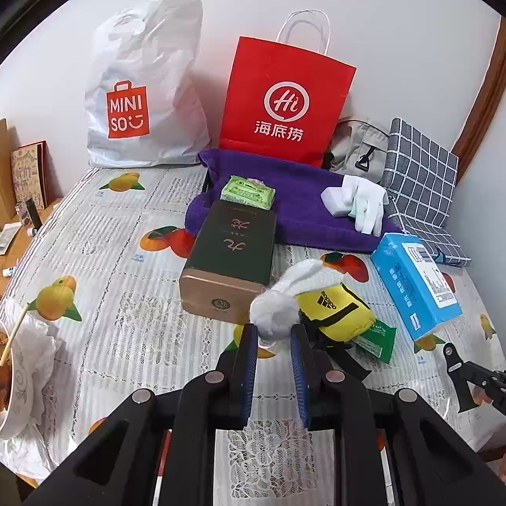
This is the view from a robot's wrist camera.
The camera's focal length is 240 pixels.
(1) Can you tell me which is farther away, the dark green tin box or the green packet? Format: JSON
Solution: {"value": "green packet"}
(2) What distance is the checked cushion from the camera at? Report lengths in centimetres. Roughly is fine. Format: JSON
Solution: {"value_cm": 44}
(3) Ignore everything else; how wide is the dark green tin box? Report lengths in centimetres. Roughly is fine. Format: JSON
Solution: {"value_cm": 8}
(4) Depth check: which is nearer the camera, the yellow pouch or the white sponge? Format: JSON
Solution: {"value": "yellow pouch"}
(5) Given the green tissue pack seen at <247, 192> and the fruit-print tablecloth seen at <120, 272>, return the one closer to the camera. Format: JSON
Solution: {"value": "fruit-print tablecloth"}
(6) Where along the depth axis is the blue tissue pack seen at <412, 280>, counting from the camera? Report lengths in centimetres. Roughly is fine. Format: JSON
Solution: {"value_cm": 28}
